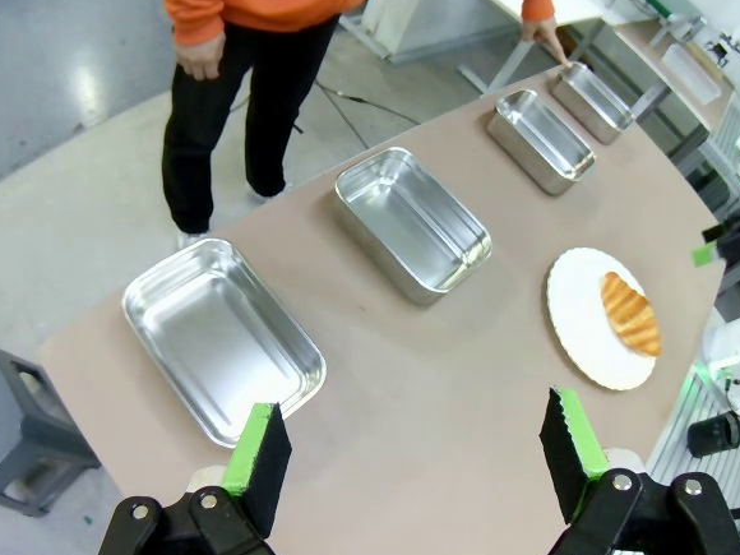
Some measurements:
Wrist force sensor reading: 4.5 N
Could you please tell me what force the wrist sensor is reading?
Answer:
The wrist force sensor is reading 4.5 N.
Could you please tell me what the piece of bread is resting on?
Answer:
A white plate
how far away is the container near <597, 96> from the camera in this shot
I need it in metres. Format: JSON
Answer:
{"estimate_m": 0.88}
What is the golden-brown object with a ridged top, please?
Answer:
A piece of bread, like a croissant
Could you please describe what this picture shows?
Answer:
A robot's gripper with green-trimmed fingers is above a table holding several metal containers and a plate of bread, while a person in orange and black stands beside it.
